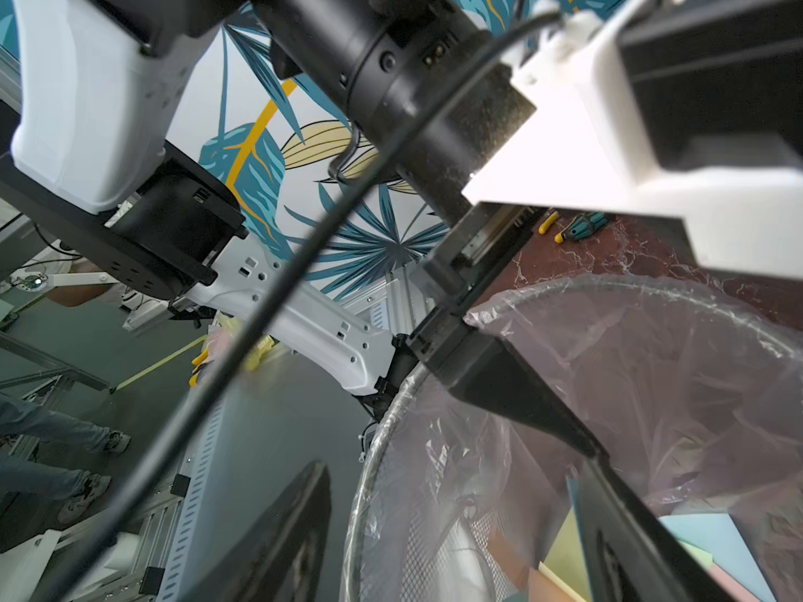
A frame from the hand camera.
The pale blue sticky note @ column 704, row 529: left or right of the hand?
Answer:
Right
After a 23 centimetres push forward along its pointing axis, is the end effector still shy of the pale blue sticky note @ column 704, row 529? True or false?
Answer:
False
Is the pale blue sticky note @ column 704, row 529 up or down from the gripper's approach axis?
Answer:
Down
